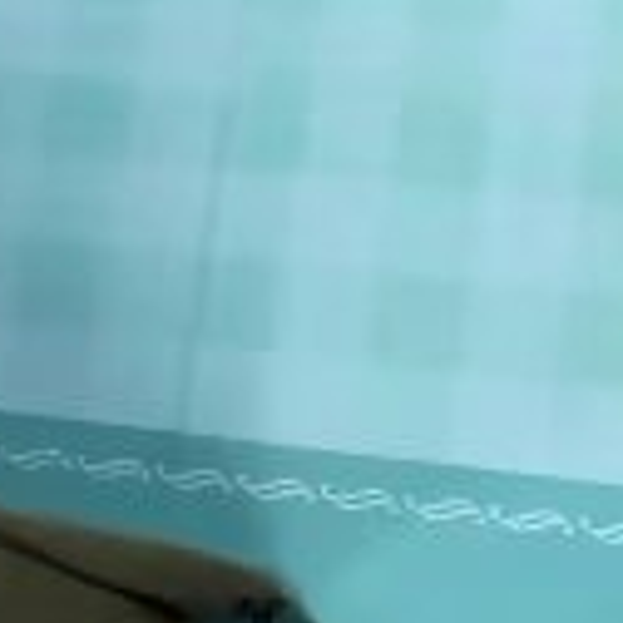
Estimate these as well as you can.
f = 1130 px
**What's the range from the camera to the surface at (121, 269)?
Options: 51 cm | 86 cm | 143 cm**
51 cm

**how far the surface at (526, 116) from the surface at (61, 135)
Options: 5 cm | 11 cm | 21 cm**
21 cm

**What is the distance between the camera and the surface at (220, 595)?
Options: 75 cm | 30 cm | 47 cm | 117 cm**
47 cm

